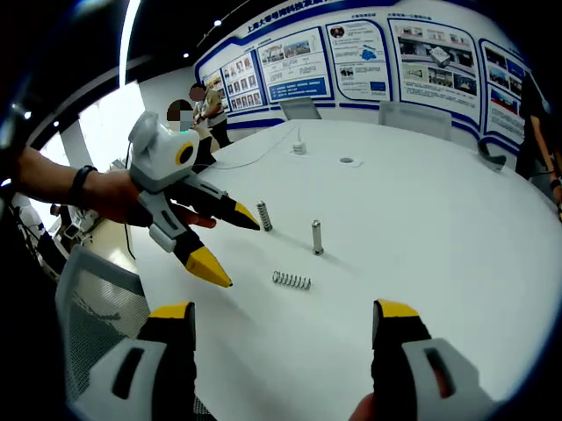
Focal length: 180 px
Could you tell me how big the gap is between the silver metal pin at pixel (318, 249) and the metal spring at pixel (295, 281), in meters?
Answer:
About 0.044 m
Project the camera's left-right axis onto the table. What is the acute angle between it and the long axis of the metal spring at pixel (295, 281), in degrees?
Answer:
About 21 deg
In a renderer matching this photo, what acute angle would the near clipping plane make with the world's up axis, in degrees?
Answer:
About 36 deg
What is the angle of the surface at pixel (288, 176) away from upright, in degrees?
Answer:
About 90 deg
